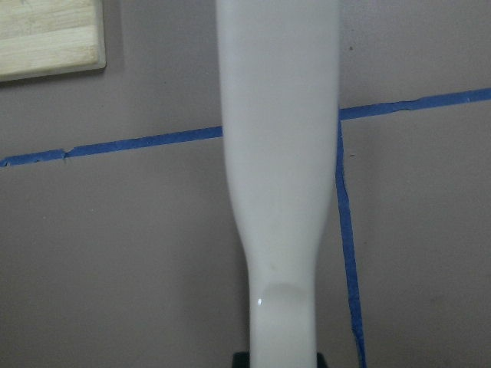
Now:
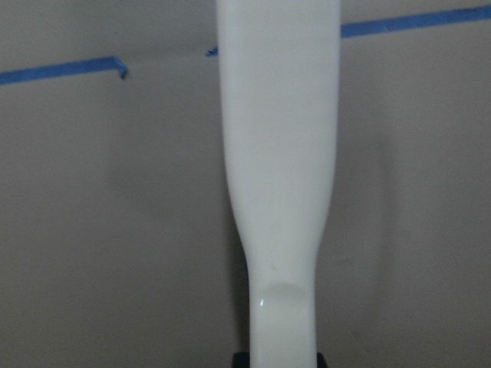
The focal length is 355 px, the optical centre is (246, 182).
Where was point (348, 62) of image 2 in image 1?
[438, 129]
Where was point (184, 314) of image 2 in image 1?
hidden
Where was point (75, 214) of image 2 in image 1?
[205, 252]
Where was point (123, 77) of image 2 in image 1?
hidden
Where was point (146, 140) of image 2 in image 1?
hidden
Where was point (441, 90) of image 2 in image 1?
out of view
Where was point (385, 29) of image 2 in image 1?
[470, 102]
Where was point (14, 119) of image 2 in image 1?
[158, 175]
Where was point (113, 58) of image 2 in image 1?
hidden
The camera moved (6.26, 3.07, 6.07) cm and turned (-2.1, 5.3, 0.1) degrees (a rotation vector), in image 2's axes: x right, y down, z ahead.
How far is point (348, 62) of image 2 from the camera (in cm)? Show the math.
In image 1: (438, 129)
Lens distortion: small
Without the rotation = (438, 129) rotated by (2.1, -5.3, -0.1) degrees = (398, 118)
Shift in y = 118 - 62 = 56 px
Pixels from centre = 118 - 182 = -64 px
Depth = (focal length * move down - pixels from centre * move ahead) / shift = (355 * 3.07 - (-64) * 6.07) / 56 = (1089.85 - (-388.48)) / 56 = 1478.33 / 56 = 26.4 cm
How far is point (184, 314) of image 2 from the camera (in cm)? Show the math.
In image 1: hidden, so can't triangulate
Depth: about 27.7 cm
